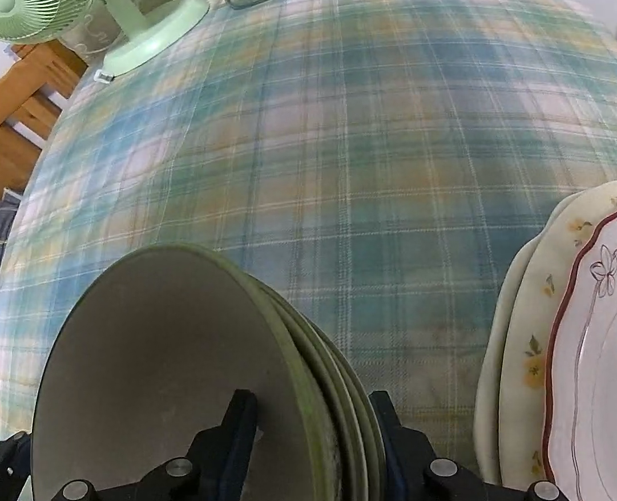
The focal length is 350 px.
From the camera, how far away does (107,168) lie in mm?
286

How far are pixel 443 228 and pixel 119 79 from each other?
43.2 centimetres

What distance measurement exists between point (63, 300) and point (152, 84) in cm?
24.3

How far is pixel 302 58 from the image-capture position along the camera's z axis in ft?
0.879

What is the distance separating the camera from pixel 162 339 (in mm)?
110

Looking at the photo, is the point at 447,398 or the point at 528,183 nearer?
the point at 447,398

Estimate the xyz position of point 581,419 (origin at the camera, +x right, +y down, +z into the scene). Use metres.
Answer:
(0.097, 0.054, 0.085)

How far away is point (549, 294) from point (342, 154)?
0.472 ft

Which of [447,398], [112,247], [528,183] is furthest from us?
[112,247]

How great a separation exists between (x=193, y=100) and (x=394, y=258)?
232 mm

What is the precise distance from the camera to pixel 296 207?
0.667 ft

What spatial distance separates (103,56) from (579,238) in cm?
65.8

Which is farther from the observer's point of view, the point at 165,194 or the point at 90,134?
the point at 90,134

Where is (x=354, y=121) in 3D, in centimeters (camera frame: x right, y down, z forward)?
(3.0, -8.6, 22.1)

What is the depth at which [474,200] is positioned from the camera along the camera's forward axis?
176 mm

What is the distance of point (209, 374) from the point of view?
111 mm

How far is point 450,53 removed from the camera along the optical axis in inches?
9.11

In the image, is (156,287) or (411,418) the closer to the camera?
(156,287)

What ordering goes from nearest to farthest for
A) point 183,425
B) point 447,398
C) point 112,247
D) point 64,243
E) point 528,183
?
point 183,425 → point 447,398 → point 528,183 → point 112,247 → point 64,243

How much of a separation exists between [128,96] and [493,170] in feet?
1.220

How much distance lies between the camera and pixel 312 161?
0.215m

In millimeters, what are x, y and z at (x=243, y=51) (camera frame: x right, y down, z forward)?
(-62, -198, 301)

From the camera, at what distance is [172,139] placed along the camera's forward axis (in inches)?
10.58
